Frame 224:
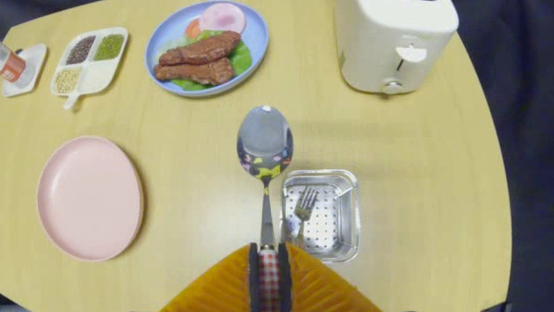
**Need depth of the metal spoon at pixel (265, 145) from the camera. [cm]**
The camera is separated from the metal spoon at pixel (265, 145) by 16.5 centimetres.

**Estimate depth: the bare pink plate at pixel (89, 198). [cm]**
Along the camera's viewing axis, the bare pink plate at pixel (89, 198) is 36.4 centimetres out.

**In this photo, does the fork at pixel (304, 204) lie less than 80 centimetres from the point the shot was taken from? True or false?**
True

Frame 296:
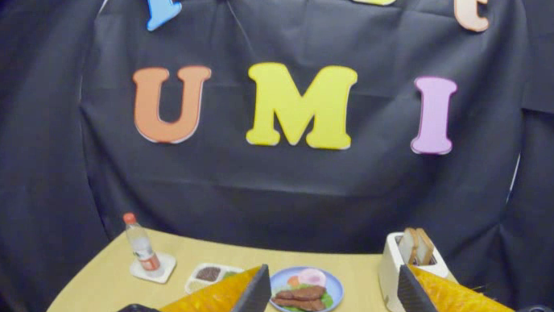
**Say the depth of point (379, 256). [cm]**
The camera's distance to point (379, 256) comes out to 73.6 centimetres.

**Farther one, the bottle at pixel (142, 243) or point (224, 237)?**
Depth comparison of the bottle at pixel (142, 243) and point (224, 237): the farther is point (224, 237).

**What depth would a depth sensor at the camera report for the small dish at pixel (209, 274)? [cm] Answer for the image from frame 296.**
The camera is separated from the small dish at pixel (209, 274) by 64.4 centimetres.

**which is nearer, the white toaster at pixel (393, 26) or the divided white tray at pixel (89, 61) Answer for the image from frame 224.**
Of the two, the white toaster at pixel (393, 26) and the divided white tray at pixel (89, 61), the one nearest the camera is the white toaster.

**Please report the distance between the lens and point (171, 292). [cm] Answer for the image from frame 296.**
Point (171, 292) appears at a camera distance of 56.3 centimetres.

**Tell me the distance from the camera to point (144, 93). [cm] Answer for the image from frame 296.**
The camera depth at point (144, 93) is 86.7 centimetres.

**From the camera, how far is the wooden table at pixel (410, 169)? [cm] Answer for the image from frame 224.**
Relative to the camera, the wooden table at pixel (410, 169) sits at a depth of 37.2 centimetres.

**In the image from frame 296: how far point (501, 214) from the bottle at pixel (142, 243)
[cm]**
The 3D distance between point (501, 214) and the bottle at pixel (142, 243) comes to 121.9 centimetres.

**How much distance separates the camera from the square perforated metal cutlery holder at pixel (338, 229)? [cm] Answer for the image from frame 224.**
Measured from the camera, the square perforated metal cutlery holder at pixel (338, 229) is 33.9 centimetres away.

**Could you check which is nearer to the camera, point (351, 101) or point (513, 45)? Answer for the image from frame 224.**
In the depth comparison of point (351, 101) and point (513, 45), the closer one is point (351, 101).

